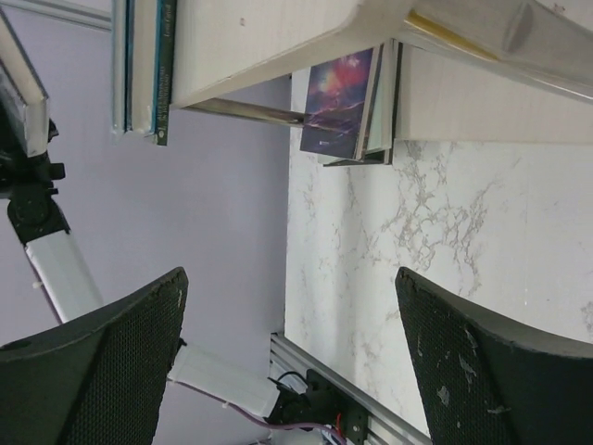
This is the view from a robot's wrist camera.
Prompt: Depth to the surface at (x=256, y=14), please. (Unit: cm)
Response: 15.2 centimetres

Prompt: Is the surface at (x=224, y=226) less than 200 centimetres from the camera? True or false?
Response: True

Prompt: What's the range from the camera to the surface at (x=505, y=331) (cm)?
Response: 8.1 centimetres

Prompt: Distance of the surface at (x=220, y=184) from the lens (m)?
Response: 0.905 metres

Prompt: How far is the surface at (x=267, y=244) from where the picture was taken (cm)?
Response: 97.0 centimetres

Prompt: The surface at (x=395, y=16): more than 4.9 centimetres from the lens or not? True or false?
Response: True

